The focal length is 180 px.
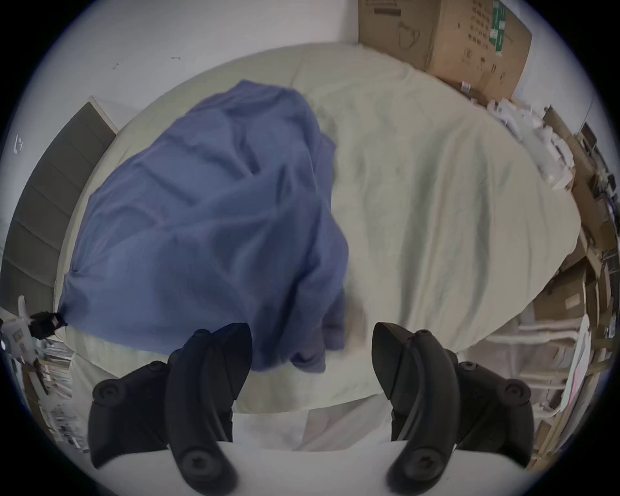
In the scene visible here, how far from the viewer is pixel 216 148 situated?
0.754 ft

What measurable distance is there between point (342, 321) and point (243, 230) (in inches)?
5.25

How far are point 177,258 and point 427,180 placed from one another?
29.1cm

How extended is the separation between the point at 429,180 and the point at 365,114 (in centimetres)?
13.1

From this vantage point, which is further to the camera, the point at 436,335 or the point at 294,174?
the point at 294,174

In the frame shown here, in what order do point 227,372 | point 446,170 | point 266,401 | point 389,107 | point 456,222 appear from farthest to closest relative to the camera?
1. point 389,107
2. point 446,170
3. point 456,222
4. point 266,401
5. point 227,372

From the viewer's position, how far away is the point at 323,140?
213 mm

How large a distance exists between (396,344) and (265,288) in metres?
0.12

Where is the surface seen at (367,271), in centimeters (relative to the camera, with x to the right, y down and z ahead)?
(4.4, 1.7, 13.3)

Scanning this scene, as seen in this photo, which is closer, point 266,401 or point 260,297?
point 266,401

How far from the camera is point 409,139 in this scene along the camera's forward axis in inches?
7.07

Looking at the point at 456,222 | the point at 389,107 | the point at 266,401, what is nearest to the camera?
the point at 266,401

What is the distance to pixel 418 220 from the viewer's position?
0.14 meters

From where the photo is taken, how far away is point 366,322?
0.12 m

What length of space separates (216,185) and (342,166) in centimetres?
16.0

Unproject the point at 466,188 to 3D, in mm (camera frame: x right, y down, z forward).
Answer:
(178, -68, 151)

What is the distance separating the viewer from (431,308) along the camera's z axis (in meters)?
0.12

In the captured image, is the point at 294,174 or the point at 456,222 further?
the point at 294,174

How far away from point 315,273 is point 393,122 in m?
0.22

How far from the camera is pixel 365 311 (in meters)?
0.12

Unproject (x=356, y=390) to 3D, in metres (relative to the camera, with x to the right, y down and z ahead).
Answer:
(0.034, 0.106, 0.107)

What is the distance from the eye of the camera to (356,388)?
4.25 inches

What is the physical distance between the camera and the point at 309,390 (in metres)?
0.11
